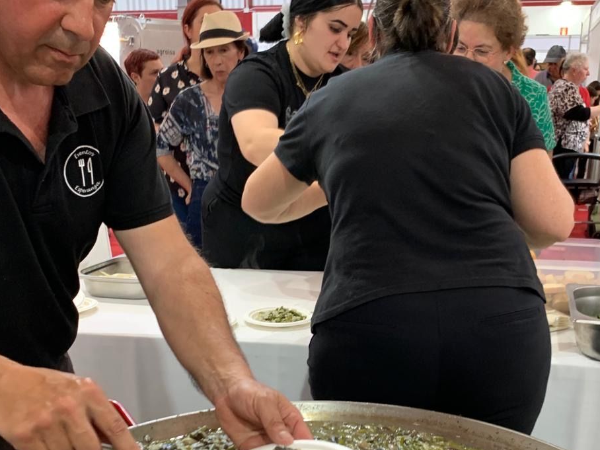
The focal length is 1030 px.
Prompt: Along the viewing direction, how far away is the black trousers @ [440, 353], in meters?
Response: 1.51m or so.

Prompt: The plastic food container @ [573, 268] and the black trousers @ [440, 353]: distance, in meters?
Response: Just about 0.69m.

